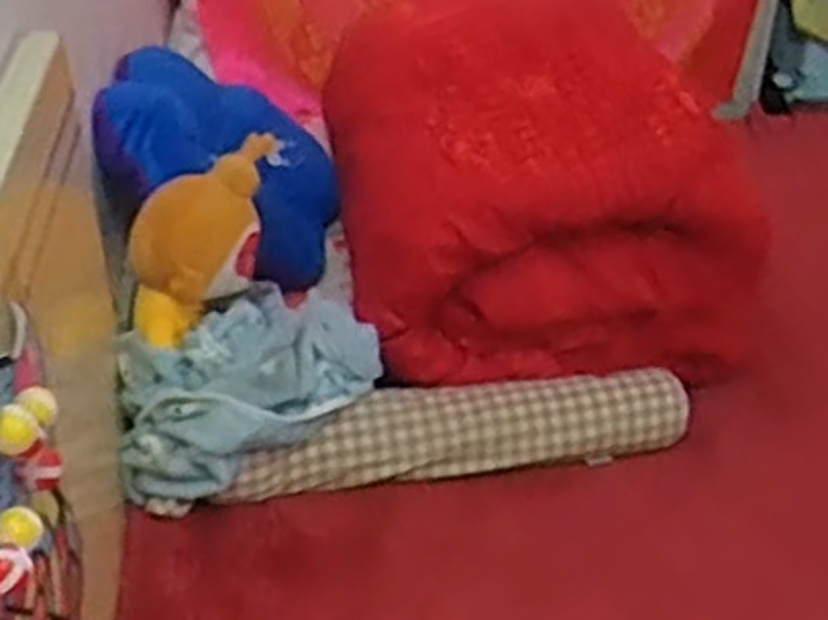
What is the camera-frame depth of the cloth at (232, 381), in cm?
126.0
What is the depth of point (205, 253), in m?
1.21
